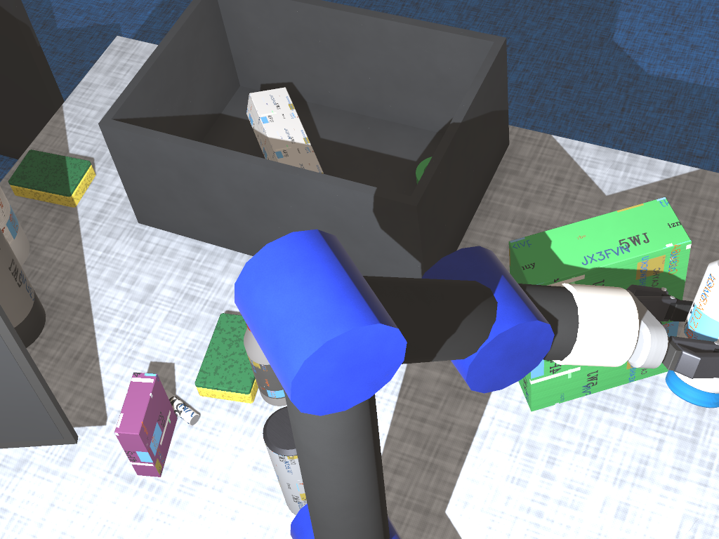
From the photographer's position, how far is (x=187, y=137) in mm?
1488

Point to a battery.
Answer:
(182, 409)

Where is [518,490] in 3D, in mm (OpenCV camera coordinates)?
(156, 217, 1177)

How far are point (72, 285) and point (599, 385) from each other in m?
0.616

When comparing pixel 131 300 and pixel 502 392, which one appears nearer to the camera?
pixel 502 392

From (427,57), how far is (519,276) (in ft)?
1.289

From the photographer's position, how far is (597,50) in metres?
2.765

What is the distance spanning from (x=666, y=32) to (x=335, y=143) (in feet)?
5.017

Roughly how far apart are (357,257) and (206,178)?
18.6 centimetres

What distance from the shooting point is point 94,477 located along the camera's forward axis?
1243 mm

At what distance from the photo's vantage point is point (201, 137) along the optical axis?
4.994 ft

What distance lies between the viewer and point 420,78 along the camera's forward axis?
4.673 ft

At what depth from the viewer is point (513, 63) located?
2.772 metres

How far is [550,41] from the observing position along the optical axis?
280.2 centimetres

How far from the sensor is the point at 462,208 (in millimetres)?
1348

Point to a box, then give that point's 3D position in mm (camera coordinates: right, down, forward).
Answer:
[146, 424], at (-210, 153, 1184)

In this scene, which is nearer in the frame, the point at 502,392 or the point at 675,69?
the point at 502,392

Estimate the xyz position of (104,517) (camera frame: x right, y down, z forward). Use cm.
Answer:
(-25.7, 25.0, 121.3)

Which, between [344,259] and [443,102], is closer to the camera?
[344,259]
